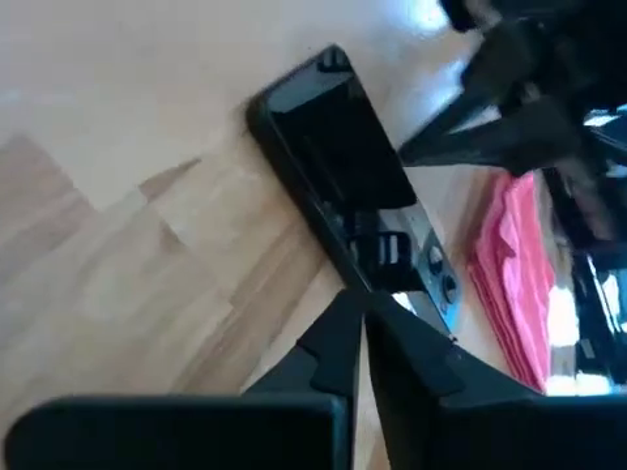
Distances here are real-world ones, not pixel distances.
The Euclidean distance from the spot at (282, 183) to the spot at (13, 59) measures 72 millimetres.
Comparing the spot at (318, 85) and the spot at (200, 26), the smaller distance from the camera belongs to the spot at (200, 26).
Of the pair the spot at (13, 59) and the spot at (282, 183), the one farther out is the spot at (282, 183).
